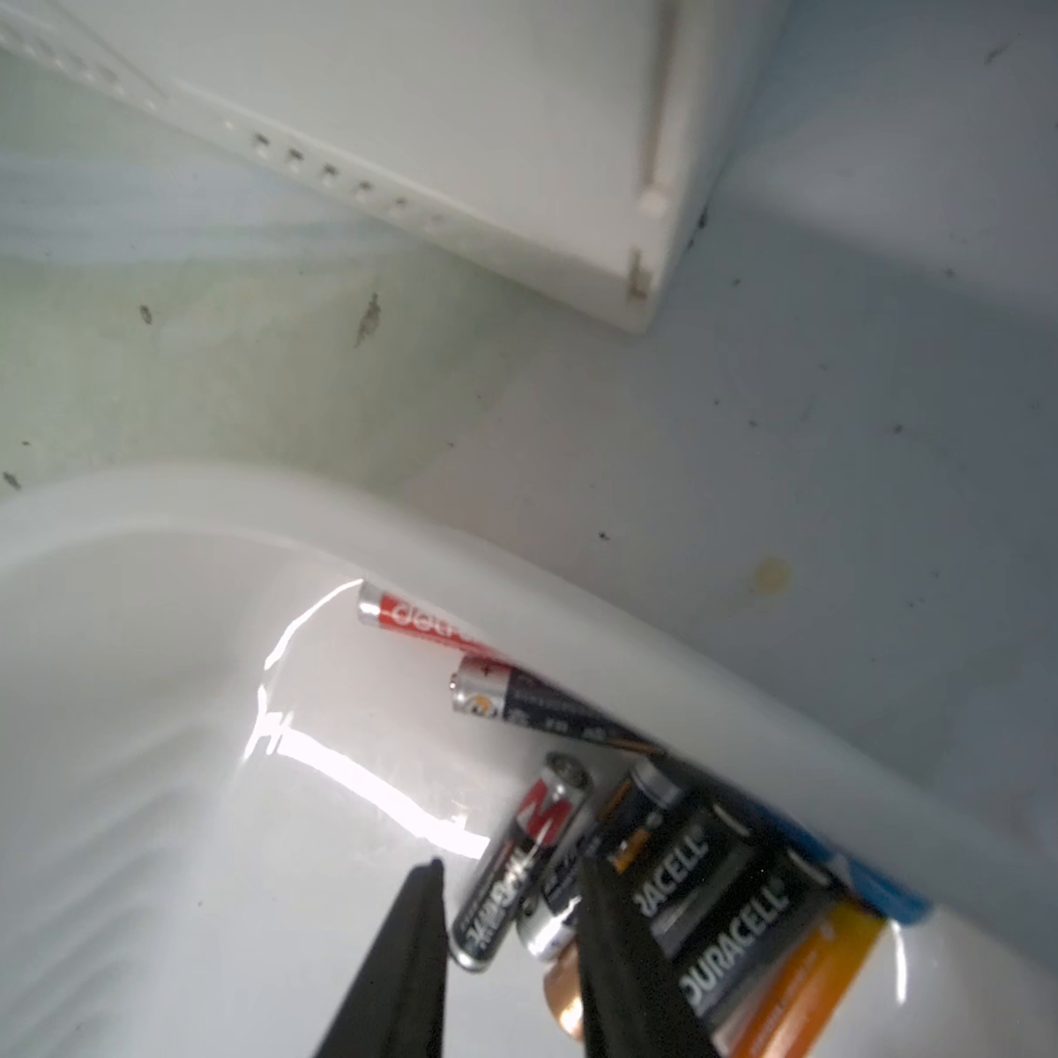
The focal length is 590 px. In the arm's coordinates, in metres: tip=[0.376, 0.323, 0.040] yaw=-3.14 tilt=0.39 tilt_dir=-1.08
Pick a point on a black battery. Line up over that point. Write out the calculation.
Black battery: pixel (545, 816)
Where the gripper would land: (513, 817)
Error right in the picture ≈ 0.006 m
Error up in the picture ≈ 0.002 m
Picture right, in the arm's axes = (cos(yaw), sin(yaw)) = (cos(-3.14), sin(-3.14)) = (-1.000, -0.002)
Picture up, in the arm's axes = (-sin(yaw), cos(yaw)) = (0.002, -1.000)
Move = error right · picture right + error up · picture up = 0.006 · (-1.000, -0.002) + 0.002 · (0.002, -1.000) = (-0.006, -0.002) m
Goal = tip + move = (0.376, 0.323) + (-0.006, -0.002) = (0.370, 0.321) m
Length of the move = √((-0.006)² + (-0.002)²) = 0.006 m
Lined up before moving (within 0.02 m)? 0.006 < 0.02, so yes
